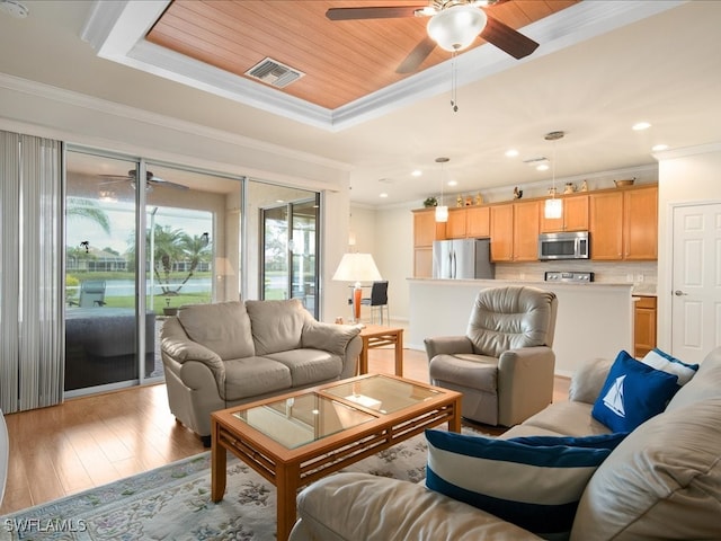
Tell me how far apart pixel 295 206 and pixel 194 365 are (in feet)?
10.1

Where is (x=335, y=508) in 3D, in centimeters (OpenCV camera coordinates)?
(-6, 56, 97)

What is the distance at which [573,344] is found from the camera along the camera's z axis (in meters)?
4.41

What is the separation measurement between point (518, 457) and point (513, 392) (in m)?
2.10

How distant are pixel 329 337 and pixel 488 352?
1341 mm

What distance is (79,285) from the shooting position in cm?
364

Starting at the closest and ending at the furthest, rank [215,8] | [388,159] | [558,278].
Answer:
[215,8] → [388,159] → [558,278]

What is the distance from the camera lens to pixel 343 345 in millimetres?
3521

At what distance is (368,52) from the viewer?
2.90m

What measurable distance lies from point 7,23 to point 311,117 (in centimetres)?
224

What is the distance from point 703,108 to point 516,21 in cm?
227

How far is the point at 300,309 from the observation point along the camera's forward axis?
12.8 ft

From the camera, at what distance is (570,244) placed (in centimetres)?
616

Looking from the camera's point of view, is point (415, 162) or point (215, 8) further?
point (415, 162)

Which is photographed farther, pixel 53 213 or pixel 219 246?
pixel 219 246

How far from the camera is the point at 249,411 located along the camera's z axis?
215cm

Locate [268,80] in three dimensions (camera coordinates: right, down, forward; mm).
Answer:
(-737, -1524, 3326)

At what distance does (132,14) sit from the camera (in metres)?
2.34

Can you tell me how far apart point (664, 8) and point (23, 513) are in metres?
4.06

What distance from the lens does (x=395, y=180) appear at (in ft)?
22.0

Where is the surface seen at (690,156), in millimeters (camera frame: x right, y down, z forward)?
(3846, -1335, 4836)

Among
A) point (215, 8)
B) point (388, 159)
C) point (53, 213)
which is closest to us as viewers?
point (215, 8)

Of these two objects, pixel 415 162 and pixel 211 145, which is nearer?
pixel 211 145
